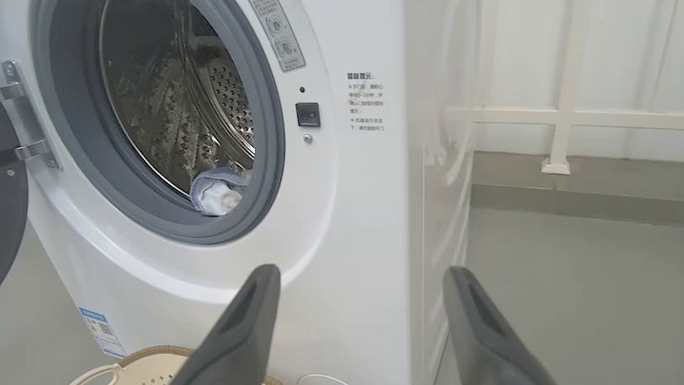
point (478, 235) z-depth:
107.9 cm
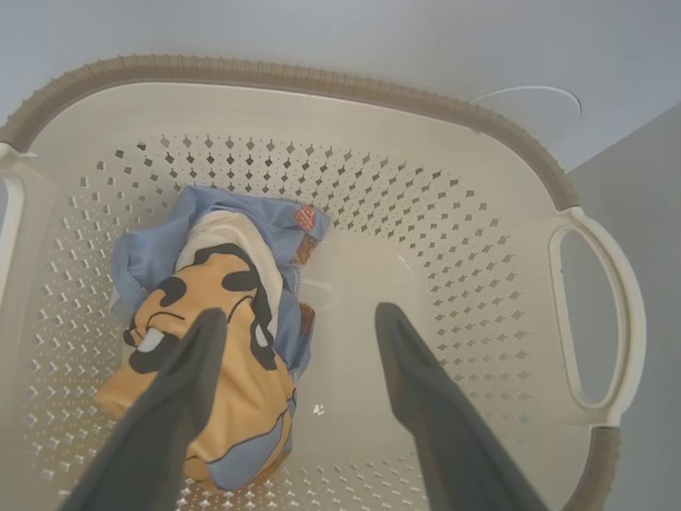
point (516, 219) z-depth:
25.6 cm
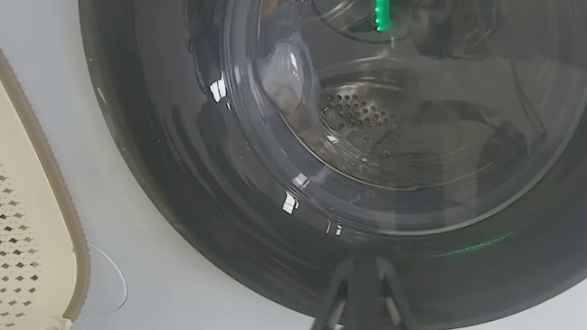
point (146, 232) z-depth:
50.0 cm
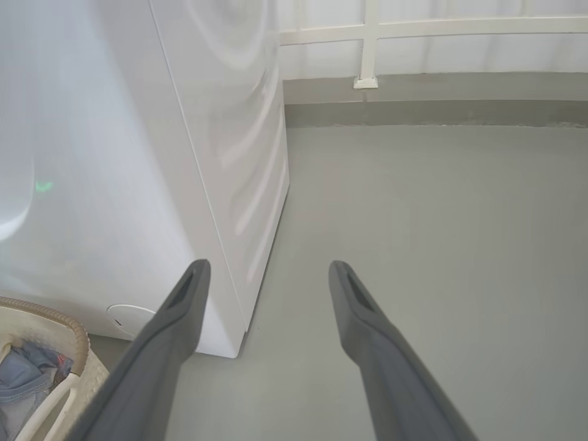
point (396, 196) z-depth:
71.0 cm
